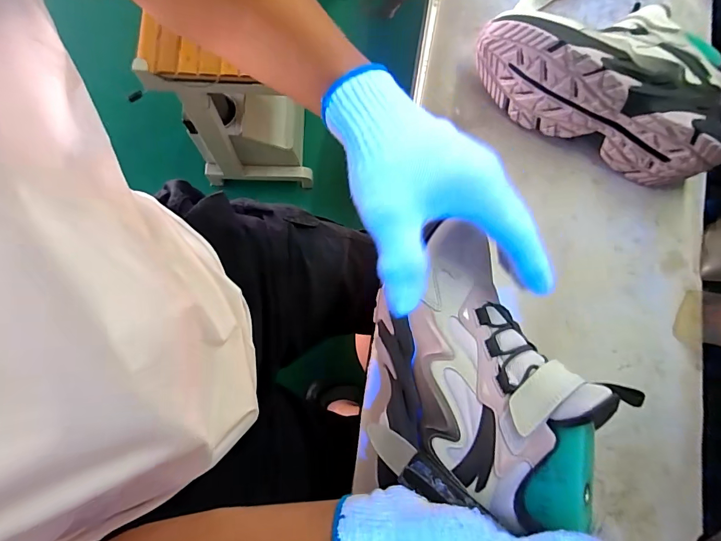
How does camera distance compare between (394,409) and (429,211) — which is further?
(394,409)

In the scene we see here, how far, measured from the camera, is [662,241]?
1.340ft

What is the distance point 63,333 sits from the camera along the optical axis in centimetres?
21.9

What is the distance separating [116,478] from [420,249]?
0.739 ft

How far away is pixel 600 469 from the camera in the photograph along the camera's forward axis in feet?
1.200

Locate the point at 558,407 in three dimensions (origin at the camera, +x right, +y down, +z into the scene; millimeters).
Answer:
(121, 84, 254)

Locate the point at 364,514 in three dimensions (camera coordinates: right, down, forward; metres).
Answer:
(0.002, 0.149, 0.249)

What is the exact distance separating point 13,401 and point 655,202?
0.526m

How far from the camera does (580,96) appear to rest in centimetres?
36.1

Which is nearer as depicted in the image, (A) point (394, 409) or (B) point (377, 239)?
(B) point (377, 239)

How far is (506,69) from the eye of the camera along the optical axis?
0.387 metres

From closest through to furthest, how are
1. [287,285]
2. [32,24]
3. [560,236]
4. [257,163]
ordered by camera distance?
1. [32,24]
2. [560,236]
3. [287,285]
4. [257,163]

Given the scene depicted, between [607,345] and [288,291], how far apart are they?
0.349 metres

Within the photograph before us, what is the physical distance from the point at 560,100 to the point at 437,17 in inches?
6.89

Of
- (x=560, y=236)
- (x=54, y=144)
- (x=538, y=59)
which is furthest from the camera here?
(x=560, y=236)

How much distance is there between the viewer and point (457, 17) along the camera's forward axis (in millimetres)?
441

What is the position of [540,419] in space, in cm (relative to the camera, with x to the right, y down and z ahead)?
(11.1, 9.2, 25.6)

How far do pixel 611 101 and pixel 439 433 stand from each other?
0.309m

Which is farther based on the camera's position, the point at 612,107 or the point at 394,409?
the point at 612,107

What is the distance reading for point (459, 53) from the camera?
439 mm

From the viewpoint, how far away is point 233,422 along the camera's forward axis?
40.4cm

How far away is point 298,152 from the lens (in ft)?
3.470

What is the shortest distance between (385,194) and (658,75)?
0.922 ft
